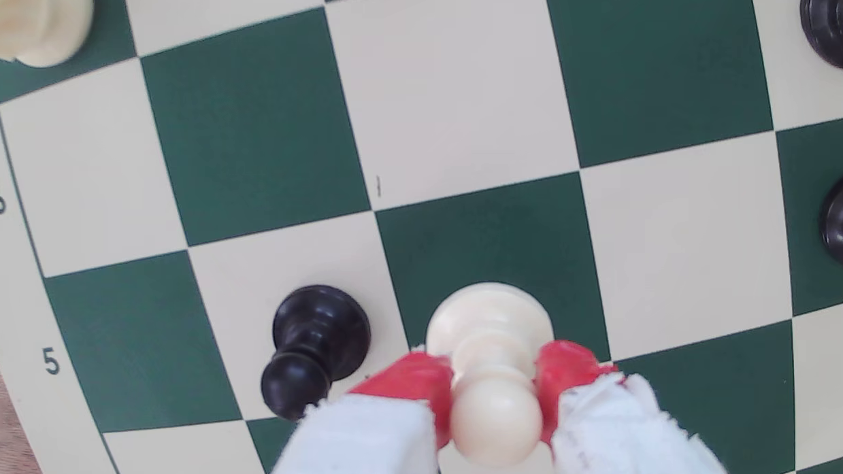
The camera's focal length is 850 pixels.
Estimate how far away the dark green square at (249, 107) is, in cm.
15.6
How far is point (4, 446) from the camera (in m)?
0.169
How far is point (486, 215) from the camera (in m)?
0.149
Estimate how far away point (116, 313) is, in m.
0.158
